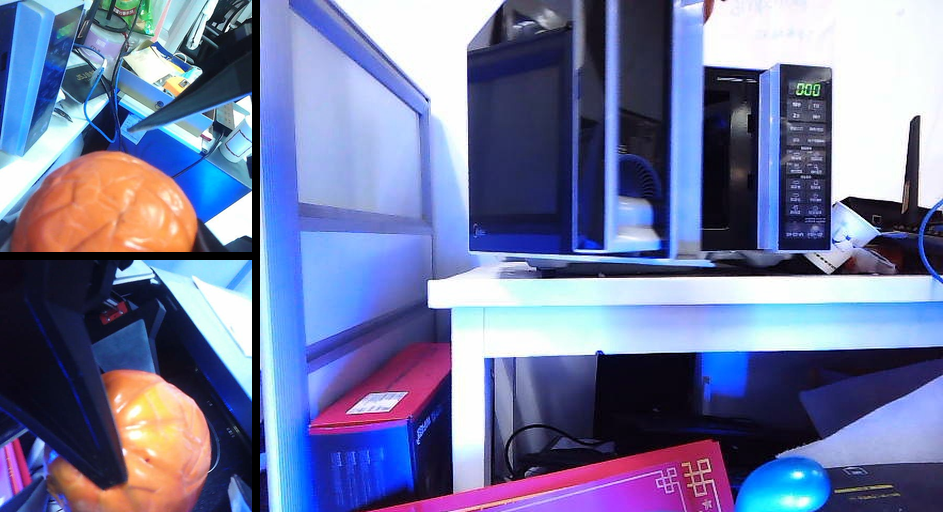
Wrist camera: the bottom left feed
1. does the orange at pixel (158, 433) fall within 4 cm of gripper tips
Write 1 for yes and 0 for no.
1
